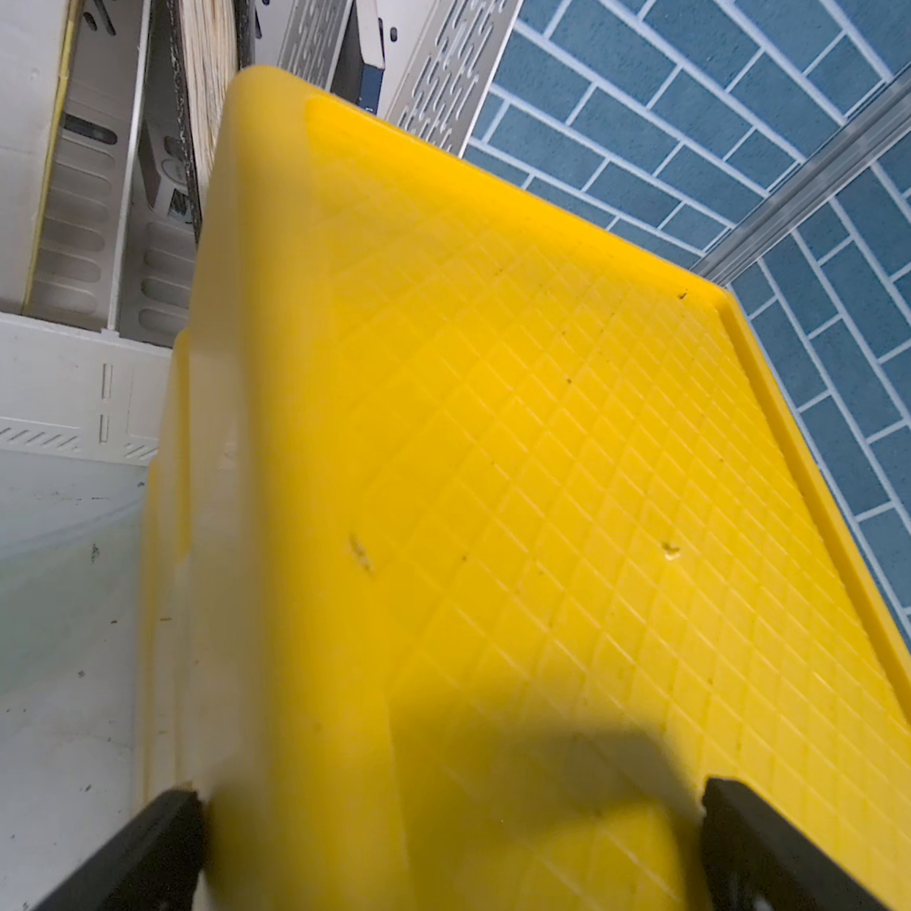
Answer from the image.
Query: Estimate the left/right move needed to align the gripper with the pulled-out yellow plastic drawer located at (510,597). Reply in plain English.
Result: That's 1.1 centimeters to the right.
Query: In the gripper's own coordinates, how far up or down is the pulled-out yellow plastic drawer located at (510,597) from its approach axis? Reply in plain English.
Result: I'd say 3.0 centimeters up.
Query: Tell me the along-axis distance from the gripper's tips to the pulled-out yellow plastic drawer located at (510,597). Reply in plain English.
Result: 1.4 centimeters.
